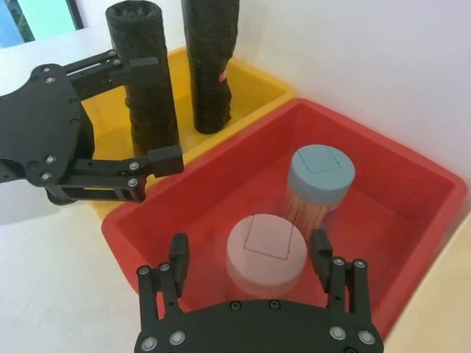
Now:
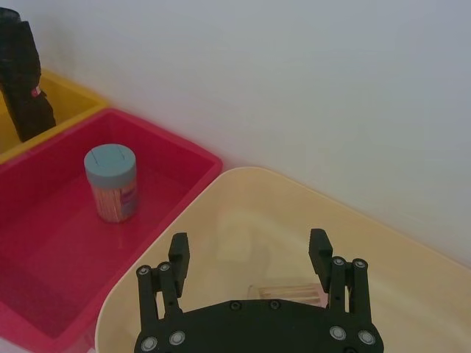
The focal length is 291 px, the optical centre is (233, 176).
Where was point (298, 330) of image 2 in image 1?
on the gripper
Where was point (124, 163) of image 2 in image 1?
[339, 174]
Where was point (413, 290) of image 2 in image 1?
out of view
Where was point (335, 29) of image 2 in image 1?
out of view
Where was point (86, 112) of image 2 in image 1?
[274, 102]
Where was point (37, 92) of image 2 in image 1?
[223, 77]
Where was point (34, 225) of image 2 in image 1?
[212, 228]
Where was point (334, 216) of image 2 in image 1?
out of view
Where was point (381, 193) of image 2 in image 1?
out of view
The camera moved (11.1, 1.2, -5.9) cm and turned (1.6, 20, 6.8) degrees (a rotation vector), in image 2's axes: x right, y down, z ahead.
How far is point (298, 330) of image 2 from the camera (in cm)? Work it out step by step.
Match in image 1: it moves with the camera, so can't triangulate
Depth by eye ≈ 10.2 cm
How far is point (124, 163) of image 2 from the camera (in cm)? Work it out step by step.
Match in image 1: (339, 174)
Lens distortion: small
Corrected for the turn = (339, 174) rotated by (-1.6, -20, -6.8) degrees = (233, 176)
Parallax in x = 233 - 124 = 109 px
Pixels from centre = 233 - 233 = 0 px
Depth = (focal length × move right - pixels from centre × move ahead) / parallax = (291 × 11.1 - 0 × (-5.9)) / 109 = (3230.1 - 0) / 109 = 3230.1 / 109 = 29.6 cm
